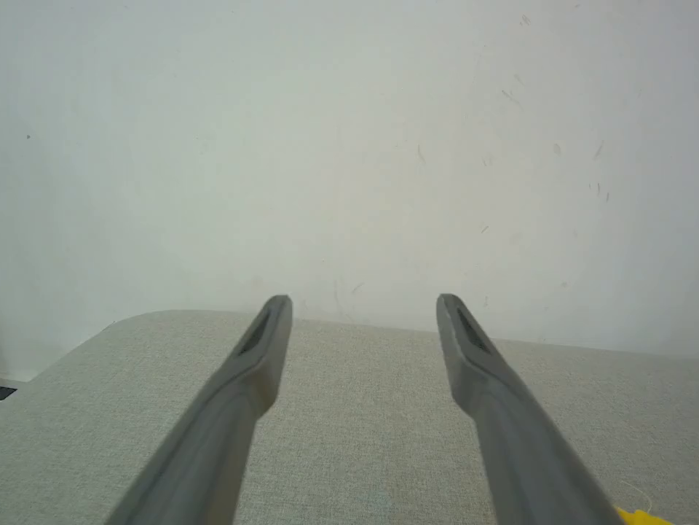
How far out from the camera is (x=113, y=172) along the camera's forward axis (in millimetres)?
624

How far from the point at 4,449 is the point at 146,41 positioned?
54.4cm

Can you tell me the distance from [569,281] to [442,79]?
0.385 m

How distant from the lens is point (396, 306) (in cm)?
63.7

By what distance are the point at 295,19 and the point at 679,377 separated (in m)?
0.687

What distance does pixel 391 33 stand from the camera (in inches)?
19.47

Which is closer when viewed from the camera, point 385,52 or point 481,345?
point 481,345

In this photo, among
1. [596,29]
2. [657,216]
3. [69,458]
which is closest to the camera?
[69,458]

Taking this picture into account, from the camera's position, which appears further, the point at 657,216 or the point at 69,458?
the point at 657,216

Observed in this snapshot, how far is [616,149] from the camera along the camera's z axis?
49.8 cm

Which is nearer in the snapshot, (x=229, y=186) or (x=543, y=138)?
(x=543, y=138)

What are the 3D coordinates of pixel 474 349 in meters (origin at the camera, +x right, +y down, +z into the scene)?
(0.029, 0.020, 0.080)

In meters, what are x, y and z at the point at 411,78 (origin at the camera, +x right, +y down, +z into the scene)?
(0.087, -0.262, 0.510)

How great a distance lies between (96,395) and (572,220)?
65.7 cm

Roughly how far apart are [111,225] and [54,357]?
0.381m

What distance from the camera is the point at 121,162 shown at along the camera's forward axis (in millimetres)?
616

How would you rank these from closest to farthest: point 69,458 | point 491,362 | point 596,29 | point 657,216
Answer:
point 491,362, point 69,458, point 596,29, point 657,216

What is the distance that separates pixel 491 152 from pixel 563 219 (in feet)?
0.532

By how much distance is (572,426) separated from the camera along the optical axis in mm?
297

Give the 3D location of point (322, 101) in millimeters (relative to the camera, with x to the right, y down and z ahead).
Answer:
(-40, -237, 538)

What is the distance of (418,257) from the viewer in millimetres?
600

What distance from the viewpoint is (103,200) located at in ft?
2.117

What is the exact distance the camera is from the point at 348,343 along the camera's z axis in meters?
0.438
